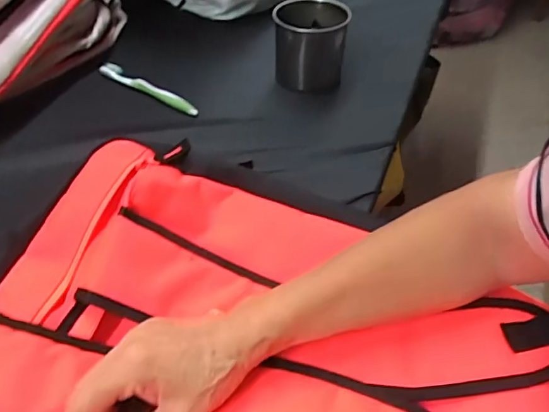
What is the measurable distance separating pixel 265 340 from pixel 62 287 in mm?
191

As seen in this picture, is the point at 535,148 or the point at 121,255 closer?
the point at 121,255

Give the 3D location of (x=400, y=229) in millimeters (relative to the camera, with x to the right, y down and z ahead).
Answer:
(96, 18, 360)

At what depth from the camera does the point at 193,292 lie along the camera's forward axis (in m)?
0.389

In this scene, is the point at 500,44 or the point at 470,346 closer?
the point at 470,346

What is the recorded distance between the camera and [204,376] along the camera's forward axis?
1.014 ft

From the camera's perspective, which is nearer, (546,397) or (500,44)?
(546,397)

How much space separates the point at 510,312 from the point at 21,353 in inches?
14.64

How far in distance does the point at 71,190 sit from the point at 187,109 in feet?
0.755

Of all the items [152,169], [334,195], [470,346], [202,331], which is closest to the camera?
[202,331]

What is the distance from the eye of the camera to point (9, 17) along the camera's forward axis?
60.6 centimetres

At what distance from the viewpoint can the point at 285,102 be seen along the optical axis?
0.751 metres

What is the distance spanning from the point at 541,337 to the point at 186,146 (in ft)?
1.169

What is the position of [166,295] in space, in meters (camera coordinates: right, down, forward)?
(-0.088, 0.073, 0.381)

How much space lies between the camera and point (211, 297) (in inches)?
15.42

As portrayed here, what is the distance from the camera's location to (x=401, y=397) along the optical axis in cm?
34.6

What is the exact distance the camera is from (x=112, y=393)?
0.292m

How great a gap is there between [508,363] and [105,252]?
1.059 ft

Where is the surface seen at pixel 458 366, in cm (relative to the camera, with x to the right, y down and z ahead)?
(14.0, 12.1, 35.6)

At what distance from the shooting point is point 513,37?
7.506 ft

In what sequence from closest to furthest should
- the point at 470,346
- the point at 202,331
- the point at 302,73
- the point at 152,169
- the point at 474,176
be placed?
1. the point at 202,331
2. the point at 470,346
3. the point at 152,169
4. the point at 302,73
5. the point at 474,176

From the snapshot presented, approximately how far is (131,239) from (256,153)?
0.217 metres

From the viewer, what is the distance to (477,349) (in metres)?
0.364
